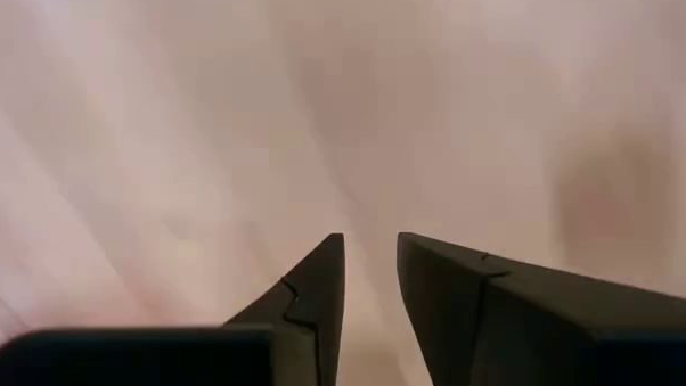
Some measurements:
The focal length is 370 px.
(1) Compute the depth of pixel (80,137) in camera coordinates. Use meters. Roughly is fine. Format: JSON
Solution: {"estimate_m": 0.17}
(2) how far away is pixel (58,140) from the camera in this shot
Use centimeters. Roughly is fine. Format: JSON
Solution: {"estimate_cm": 17}
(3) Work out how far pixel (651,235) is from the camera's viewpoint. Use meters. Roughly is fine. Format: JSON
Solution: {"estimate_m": 0.17}
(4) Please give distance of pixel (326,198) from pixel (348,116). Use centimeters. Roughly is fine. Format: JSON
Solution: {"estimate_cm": 4}
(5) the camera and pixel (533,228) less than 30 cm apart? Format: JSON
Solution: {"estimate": true}
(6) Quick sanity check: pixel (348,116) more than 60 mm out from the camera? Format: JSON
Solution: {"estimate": true}
